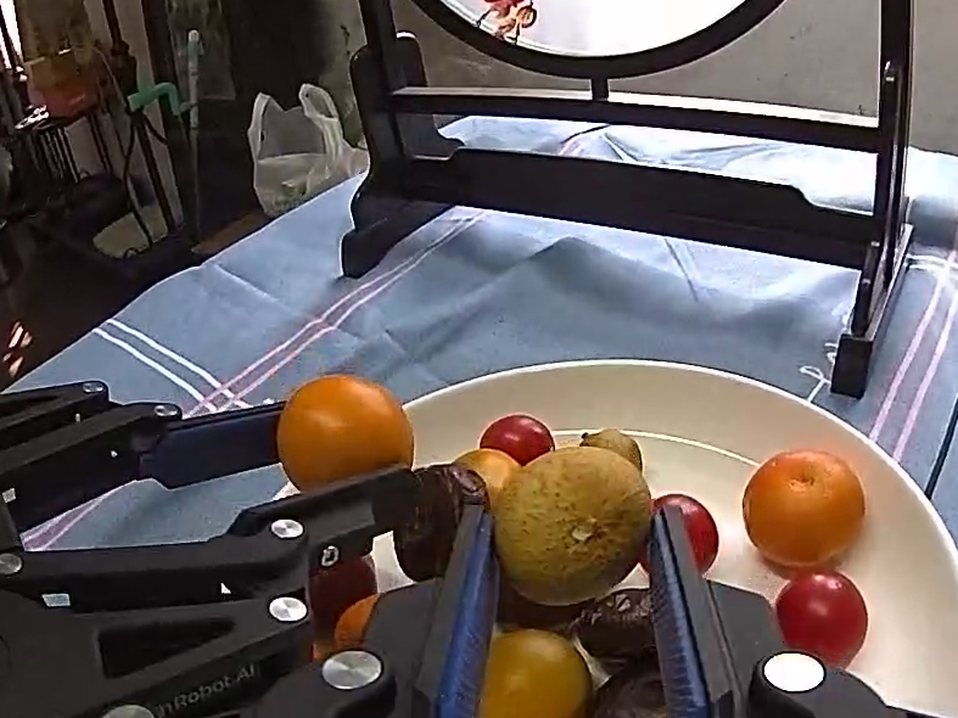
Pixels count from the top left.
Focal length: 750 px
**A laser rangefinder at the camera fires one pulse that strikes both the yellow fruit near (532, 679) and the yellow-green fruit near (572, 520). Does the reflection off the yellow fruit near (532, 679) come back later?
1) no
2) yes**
2

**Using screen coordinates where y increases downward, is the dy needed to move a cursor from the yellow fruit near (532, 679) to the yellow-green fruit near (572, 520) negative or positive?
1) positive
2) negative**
2

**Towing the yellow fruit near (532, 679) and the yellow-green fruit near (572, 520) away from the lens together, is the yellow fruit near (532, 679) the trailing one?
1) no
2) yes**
1

